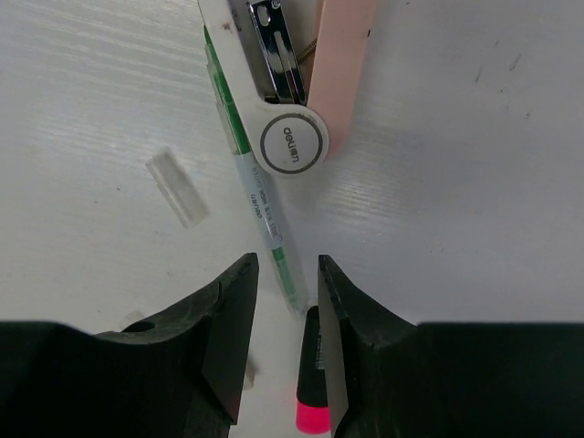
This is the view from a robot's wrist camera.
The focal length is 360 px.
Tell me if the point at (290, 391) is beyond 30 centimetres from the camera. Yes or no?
No
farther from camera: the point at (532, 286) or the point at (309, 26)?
point at (532, 286)
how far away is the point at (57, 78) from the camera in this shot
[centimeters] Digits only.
13.2
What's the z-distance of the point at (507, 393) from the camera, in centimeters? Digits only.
3.0
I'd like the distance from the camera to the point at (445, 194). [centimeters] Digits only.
16.2
